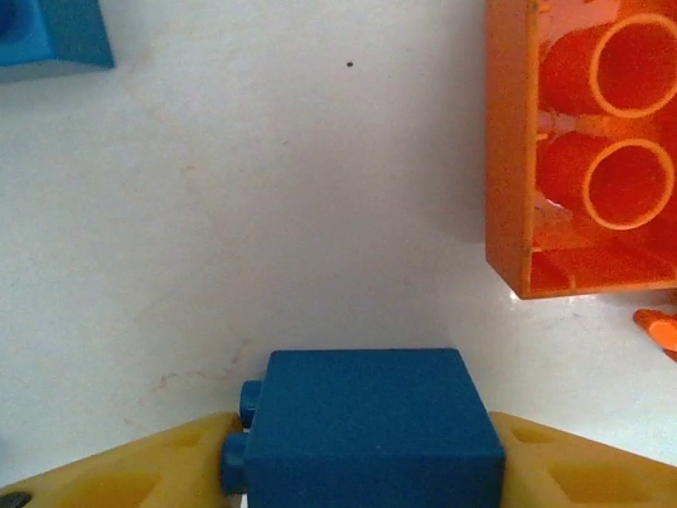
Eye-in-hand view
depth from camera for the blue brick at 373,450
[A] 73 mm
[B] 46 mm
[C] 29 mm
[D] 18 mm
[A] 73 mm
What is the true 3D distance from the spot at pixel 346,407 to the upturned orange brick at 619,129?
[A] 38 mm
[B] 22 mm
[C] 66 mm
[C] 66 mm
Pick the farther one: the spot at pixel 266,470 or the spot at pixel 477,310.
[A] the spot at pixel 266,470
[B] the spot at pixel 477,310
[B] the spot at pixel 477,310
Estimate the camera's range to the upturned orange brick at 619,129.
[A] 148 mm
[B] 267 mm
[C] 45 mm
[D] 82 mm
[D] 82 mm
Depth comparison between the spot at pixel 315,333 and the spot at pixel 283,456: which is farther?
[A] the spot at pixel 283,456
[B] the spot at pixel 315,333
[B] the spot at pixel 315,333
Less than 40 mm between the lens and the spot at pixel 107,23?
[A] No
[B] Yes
[A] No
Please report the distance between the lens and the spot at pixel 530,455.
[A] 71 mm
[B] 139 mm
[A] 71 mm
